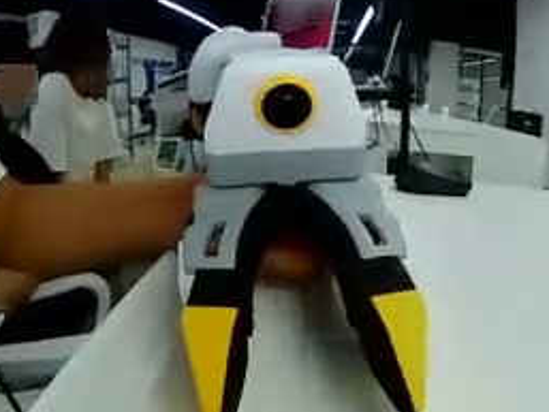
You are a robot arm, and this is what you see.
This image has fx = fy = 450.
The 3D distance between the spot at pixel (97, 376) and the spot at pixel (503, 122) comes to 518.2cm.
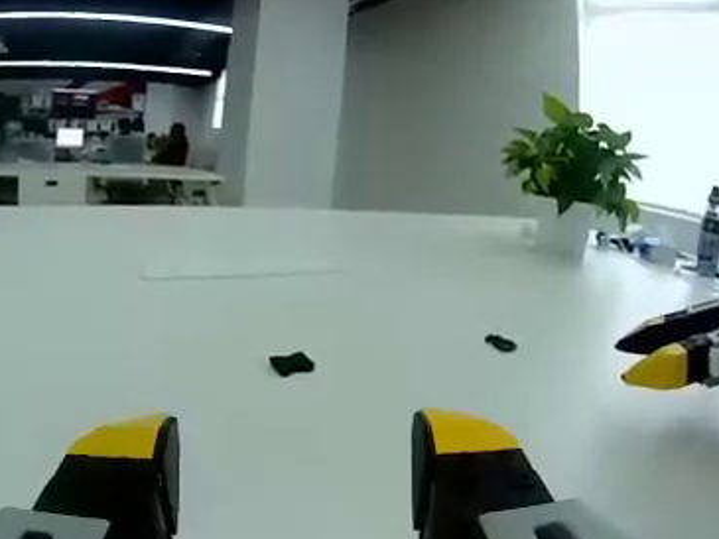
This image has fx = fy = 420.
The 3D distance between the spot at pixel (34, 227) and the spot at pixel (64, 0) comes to 424.2cm.
